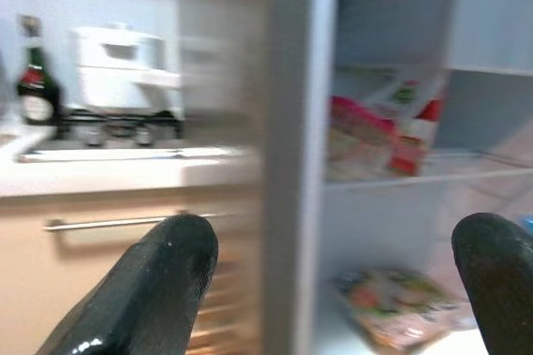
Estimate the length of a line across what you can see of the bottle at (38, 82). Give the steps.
Actual size ≈ 23.4 cm
Endpoints: (38, 19), (38, 125)
Size in pixels = 125 − 19 = 106 px
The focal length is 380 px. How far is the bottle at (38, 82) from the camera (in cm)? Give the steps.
Distance from the camera = focal length × actual size ÷ size in pixels = 380 × 23.4 ÷ 106 = 83.9 cm
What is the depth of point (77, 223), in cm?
56.9
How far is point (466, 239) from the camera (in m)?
0.094
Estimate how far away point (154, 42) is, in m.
0.814
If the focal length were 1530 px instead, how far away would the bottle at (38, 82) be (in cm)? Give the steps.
Distance from the camera = focal length × actual size ÷ size in pixels = 1530 × 23.4 ÷ 106 = 337.8 cm
